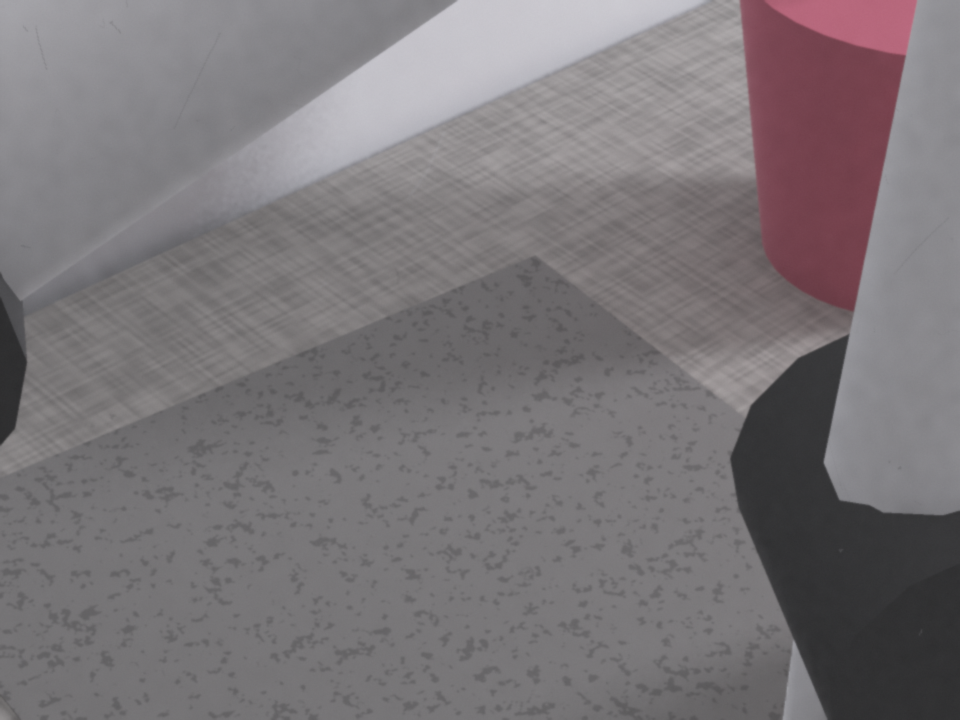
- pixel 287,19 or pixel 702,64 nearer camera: pixel 287,19
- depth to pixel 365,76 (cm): 93.7
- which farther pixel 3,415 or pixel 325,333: pixel 325,333
